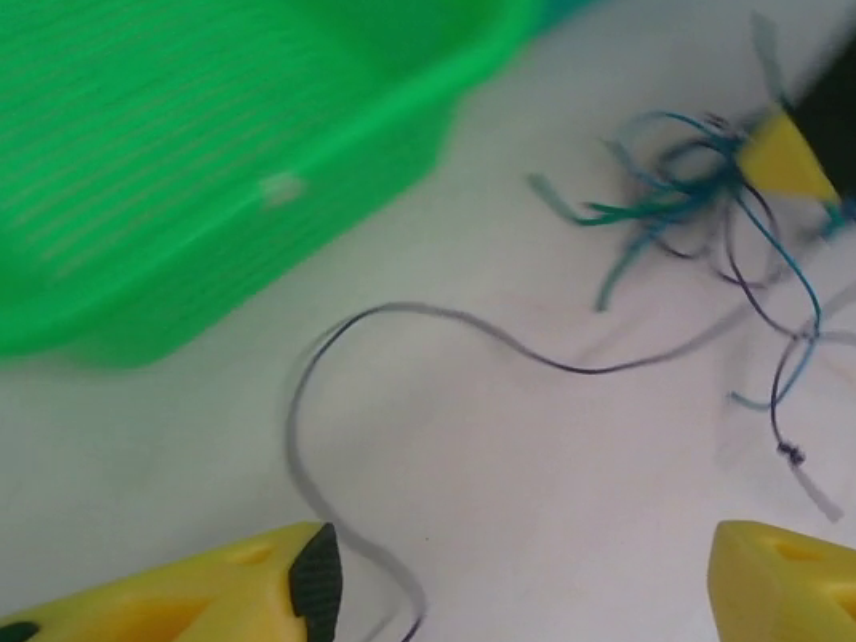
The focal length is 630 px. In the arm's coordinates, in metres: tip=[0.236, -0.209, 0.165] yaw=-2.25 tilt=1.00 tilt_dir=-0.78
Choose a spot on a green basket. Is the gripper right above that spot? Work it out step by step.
Green basket: at (194, 128)
Where the gripper would land: (458, 638)
Gap right in the image ≈ -0.138 m
Gap up in the image ≈ 0.220 m
Image right, in the arm's axes = (cos(yaw), sin(yaw)) = (cos(-2.25), sin(-2.25)) = (-0.628, -0.778)
Image up, in the arm's axes = (-sin(yaw), cos(yaw)) = (0.778, -0.628)
Move = gap right × image right + gap up × image up = -0.138 × (-0.628, -0.778) + 0.220 × (0.778, -0.628) = (0.258, -0.031) m
New position = tip + move = (0.236, -0.209) + (0.258, -0.031) = (0.494, -0.240) m
Distance to move = √(0.258² + (-0.031)²) = 0.260 m
Lined up (within 0.02 m)? 0.260 ≥ 0.02, so no
